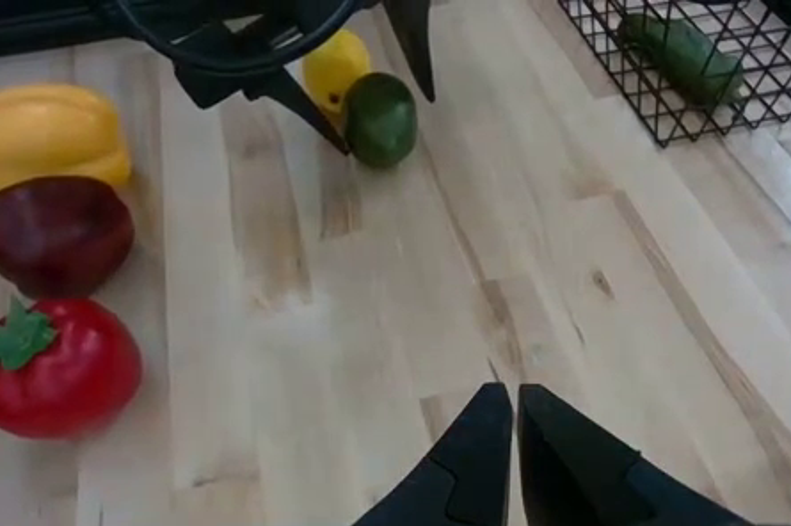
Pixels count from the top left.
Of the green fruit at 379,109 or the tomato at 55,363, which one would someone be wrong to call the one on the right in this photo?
the tomato

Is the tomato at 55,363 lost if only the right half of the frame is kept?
yes

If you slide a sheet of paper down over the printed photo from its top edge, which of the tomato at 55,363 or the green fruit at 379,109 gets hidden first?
the green fruit

